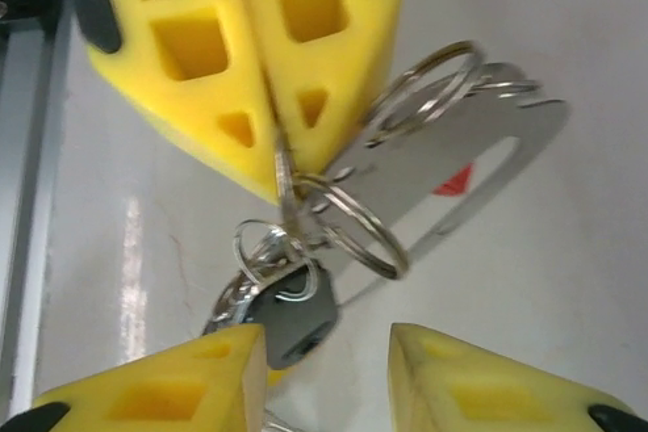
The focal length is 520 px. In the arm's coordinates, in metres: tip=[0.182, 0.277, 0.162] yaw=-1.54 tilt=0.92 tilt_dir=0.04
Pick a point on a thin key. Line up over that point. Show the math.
Thin key: at (272, 422)
Going straight down, the gripper lands at: (326, 388)
Gap right in the image: about -0.023 m
Gap up in the image: about -0.014 m
Image right, in the arm's axes = (cos(yaw), sin(yaw)) = (cos(-1.54), sin(-1.54)) = (0.031, -1.000)
Image up, in the arm's axes = (-sin(yaw), cos(yaw)) = (1.000, 0.031)
Move = gap right * image right + gap up * image up = -0.023 * (0.031, -1.000) + (-0.014) * (1.000, 0.031) = (-0.015, 0.023) m
New position = tip + move = (0.182, 0.277) + (-0.015, 0.023) = (0.167, 0.300) m
Length of the move = sqrt((-0.015)^2 + 0.023^2) = 0.027 m
Lined up to begin with (within 0.02 m)? 0.027 >= 0.02, so no
